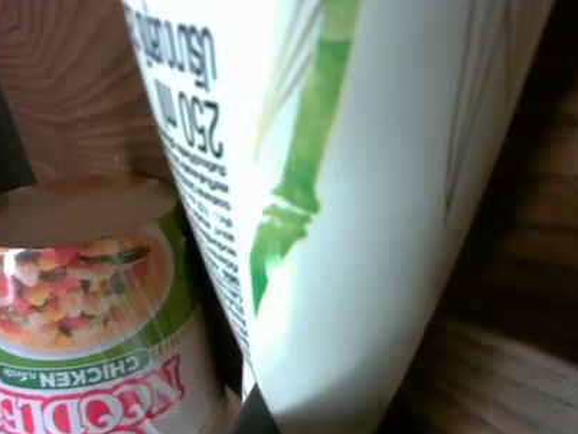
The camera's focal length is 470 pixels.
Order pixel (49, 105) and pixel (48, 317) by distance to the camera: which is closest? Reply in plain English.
Comparing pixel (49, 105) and pixel (48, 317), the smaller distance from the camera belongs to pixel (48, 317).
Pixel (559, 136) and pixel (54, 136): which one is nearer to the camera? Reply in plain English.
In this photo, of pixel (559, 136) and pixel (54, 136), the one closer to the camera is pixel (559, 136).
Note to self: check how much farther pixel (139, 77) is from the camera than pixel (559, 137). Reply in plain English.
Relative to pixel (559, 137), pixel (139, 77) is further back by 10.6cm.
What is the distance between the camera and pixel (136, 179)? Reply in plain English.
Measured from the camera, pixel (136, 179) is 20.0cm away.
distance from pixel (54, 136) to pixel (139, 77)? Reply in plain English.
Straight-line distance, pixel (54, 136) to pixel (139, 77): 15.1cm.
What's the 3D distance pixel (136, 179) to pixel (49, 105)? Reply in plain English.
Taking depth into account, pixel (136, 179) and pixel (49, 105) are 12.0cm apart.
